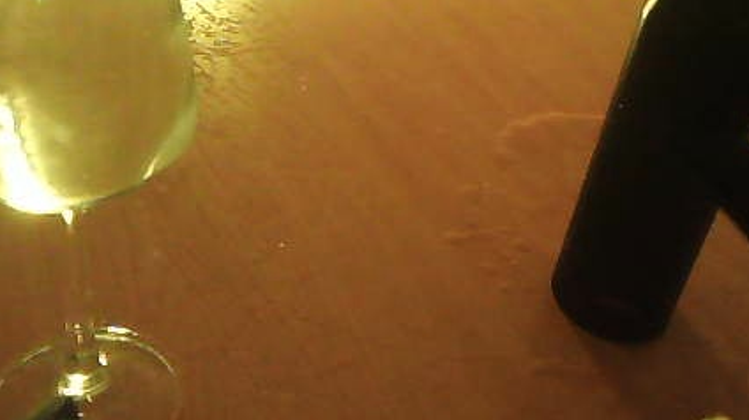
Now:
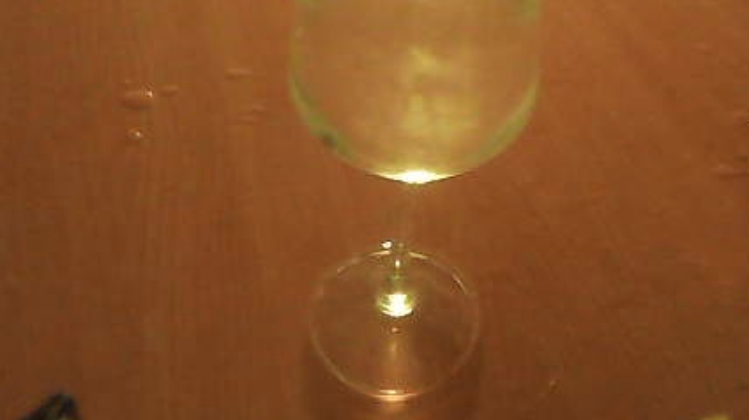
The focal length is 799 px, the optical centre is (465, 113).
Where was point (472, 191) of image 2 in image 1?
[192, 271]
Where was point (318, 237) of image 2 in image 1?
[6, 328]
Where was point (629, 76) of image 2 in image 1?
[367, 158]
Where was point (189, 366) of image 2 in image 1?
out of view
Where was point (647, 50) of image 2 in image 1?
[386, 134]
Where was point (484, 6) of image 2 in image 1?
[103, 11]
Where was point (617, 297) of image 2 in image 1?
[337, 361]
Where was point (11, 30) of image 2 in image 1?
out of view
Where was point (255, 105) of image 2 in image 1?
out of view
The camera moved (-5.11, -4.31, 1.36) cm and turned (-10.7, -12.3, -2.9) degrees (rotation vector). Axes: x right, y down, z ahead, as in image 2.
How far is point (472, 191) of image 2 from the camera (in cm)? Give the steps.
Match in image 1: (192, 271)
Lens distortion: small
Without the rotation = (192, 271) rotated by (10.7, 12.3, 2.9) degrees = (373, 107)
Shift in x = 373 - 472 = -99 px
Pixels from centre = 373 - 465 = -92 px
Depth = (focal length * move right - pixels from centre * move ahead) / shift = (799 * (-5.11) - (-92) * 1.36) / (-99) = (-4082.89 - (-125.12)) / (-99) = -3957.77 / (-99) = 40.0 cm
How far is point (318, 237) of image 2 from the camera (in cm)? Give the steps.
Match in image 1: (6, 328)
Lens distortion: small
Without the rotation = (6, 328) rotated by (10.7, 12.3, 2.9) degrees = (216, 145)
Shift in x = 216 - 318 = -102 px
Pixels from centre = 216 - 465 = -249 px
Depth = (focal length * move right - pixels from centre * move ahead) / shift = (799 * (-5.11) - (-249) * 1.36) / (-102) = (-4082.89 - (-338.64)) / (-102) = -3744.25 / (-102) = 36.7 cm
